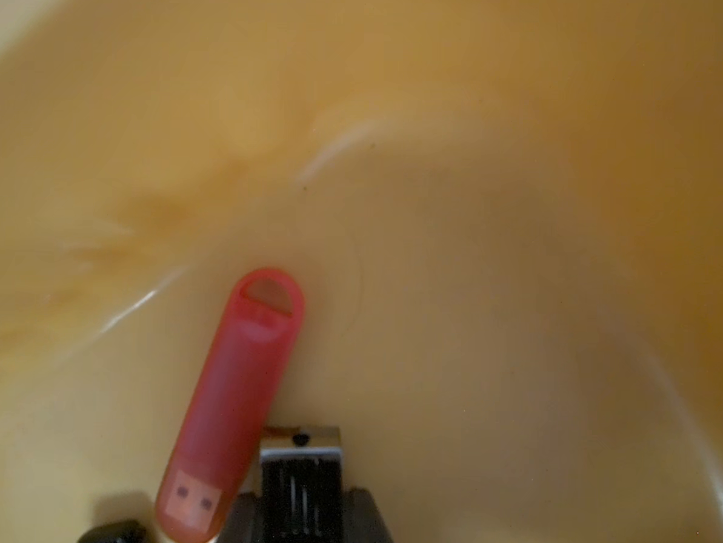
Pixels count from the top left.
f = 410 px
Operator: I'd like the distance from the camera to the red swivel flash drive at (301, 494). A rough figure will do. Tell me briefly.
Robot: Around 3 in.
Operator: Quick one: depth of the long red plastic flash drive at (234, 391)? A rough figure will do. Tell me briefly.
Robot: 3 in or so.
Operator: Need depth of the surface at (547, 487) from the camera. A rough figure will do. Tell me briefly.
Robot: Maybe 4 in.
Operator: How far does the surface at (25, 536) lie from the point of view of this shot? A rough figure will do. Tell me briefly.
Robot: Depth: 4 in.
